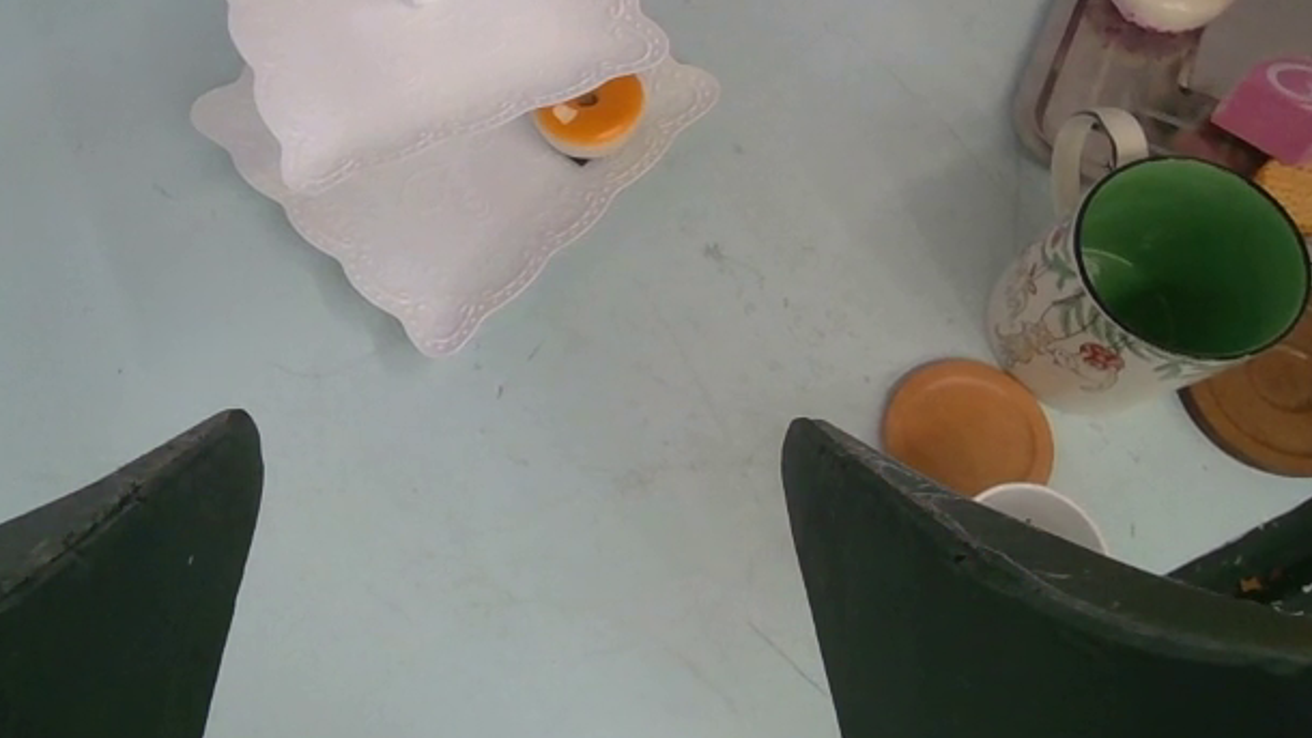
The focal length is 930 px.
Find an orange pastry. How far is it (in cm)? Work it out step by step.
Location: (586, 128)
Opposite edges: (549, 141), (643, 103)
Size in the image = sqrt((643 - 549)**2 + (141 - 103)**2) = 101 px
Physical size ~ 6.0 cm
Depth = focal length * physical size / size in the image = 930 * 6.0 / 101 = 55.2 cm
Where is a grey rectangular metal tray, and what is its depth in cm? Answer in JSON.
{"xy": [1100, 63], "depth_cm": 57.0}
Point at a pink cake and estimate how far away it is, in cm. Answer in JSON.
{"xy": [1289, 108], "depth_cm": 50.8}
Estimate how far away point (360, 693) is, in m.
0.496
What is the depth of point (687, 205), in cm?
56.6
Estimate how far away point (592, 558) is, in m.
0.507
